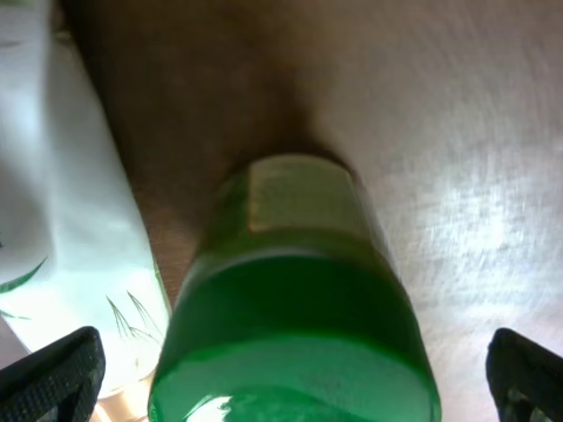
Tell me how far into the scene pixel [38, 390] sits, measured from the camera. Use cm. About 7.4 centimetres from the camera.
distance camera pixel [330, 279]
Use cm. Estimated at 8.2 centimetres.
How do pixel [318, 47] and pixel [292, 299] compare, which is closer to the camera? Pixel [292, 299], by the look of it.
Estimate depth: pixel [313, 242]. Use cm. 9.2 centimetres from the camera.
